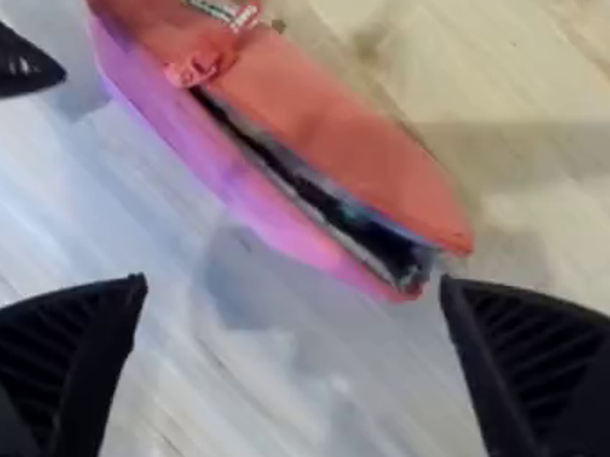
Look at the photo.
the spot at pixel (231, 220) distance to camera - 0.390 m.
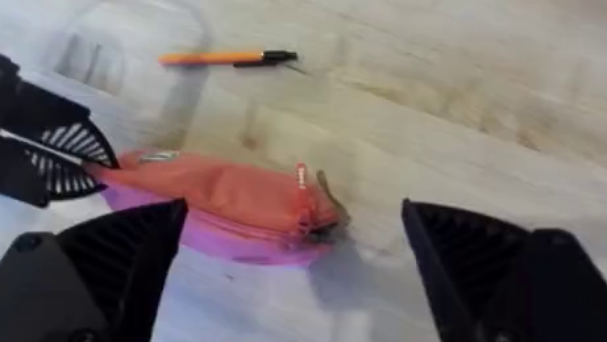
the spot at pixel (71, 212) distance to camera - 0.498 m.
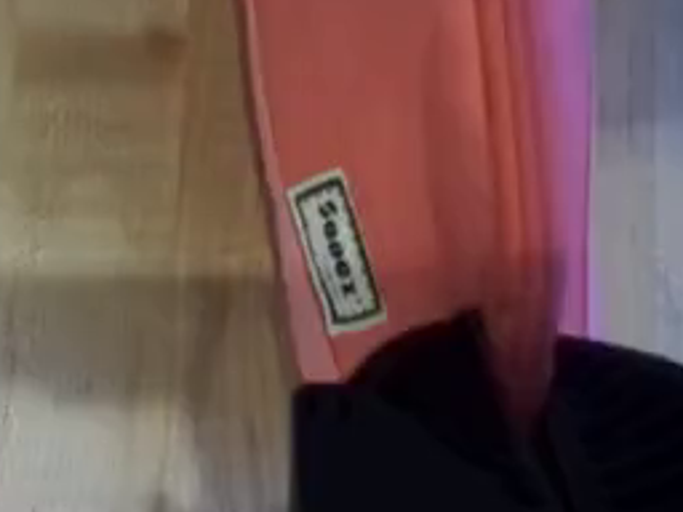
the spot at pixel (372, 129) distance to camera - 0.205 m.
